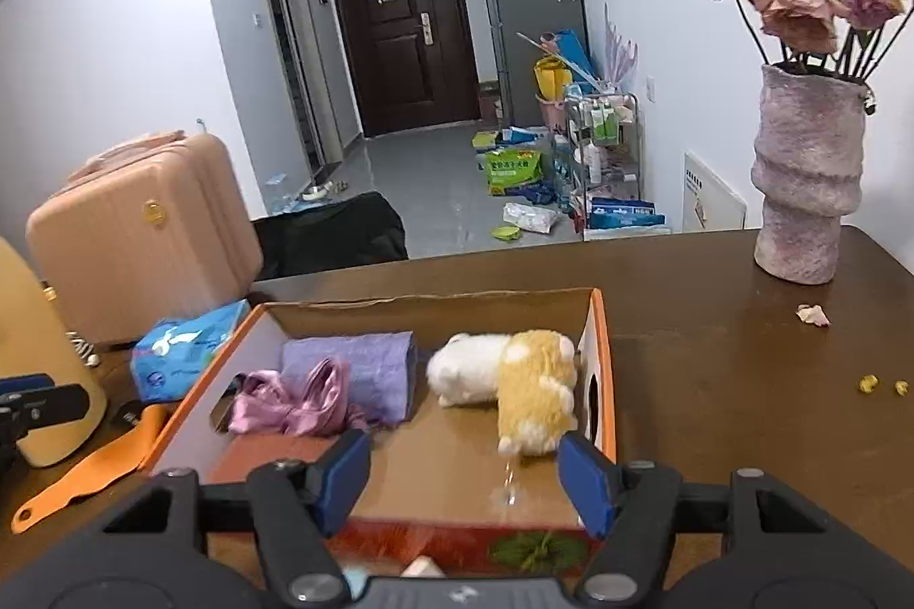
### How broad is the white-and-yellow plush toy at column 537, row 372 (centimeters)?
5.6cm.

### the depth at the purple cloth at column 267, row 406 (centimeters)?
39.7cm.

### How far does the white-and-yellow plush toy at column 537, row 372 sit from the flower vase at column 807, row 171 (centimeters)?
35.1cm.

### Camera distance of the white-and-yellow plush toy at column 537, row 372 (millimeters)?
366mm.

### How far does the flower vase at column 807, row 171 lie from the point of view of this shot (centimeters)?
40.6cm.

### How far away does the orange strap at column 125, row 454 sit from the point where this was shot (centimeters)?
42.0cm.

